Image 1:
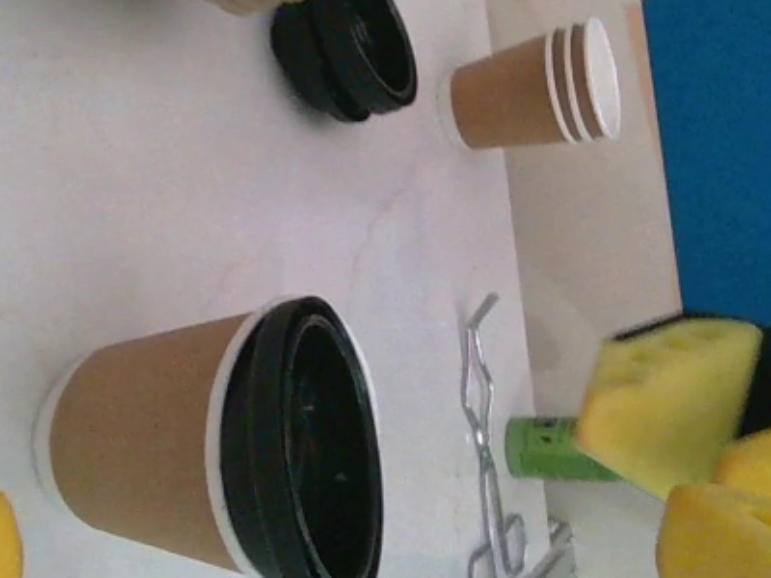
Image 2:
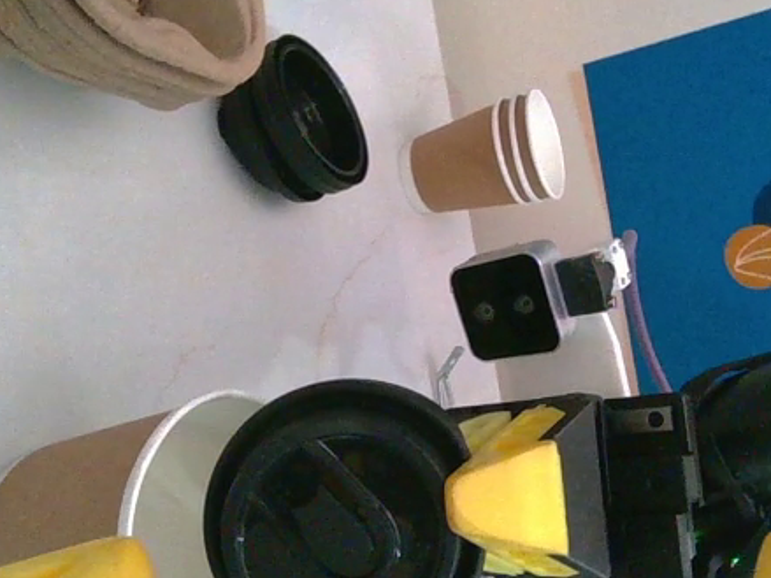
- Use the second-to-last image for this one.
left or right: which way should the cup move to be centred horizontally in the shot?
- right
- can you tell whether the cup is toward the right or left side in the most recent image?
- left
